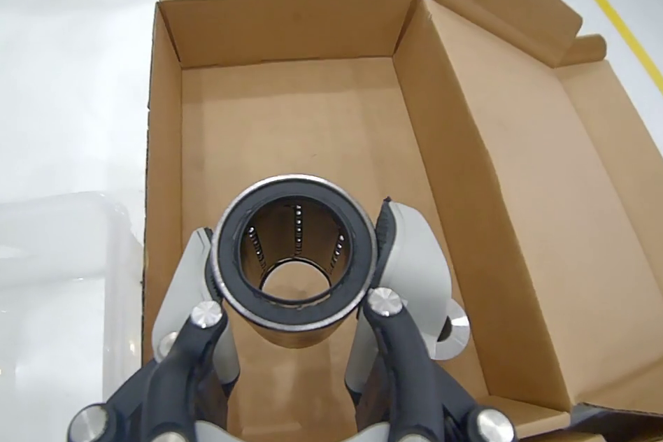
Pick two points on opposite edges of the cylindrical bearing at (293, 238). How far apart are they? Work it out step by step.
Physical span: about 5.1 cm
Edges: (293, 174), (293, 333)
Span in the image = 333 - 174 = 159 px
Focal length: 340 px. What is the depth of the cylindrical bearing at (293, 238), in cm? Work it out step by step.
Distance = focal length * physical span / span in the image = 340 * 5.1 / 159 = 10.9 cm
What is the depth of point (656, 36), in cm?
135.9
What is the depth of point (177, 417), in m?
0.06
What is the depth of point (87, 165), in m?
0.27
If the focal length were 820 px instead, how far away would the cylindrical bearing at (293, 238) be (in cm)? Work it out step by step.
Distance = focal length * physical span / span in the image = 820 * 5.1 / 159 = 26.3 cm
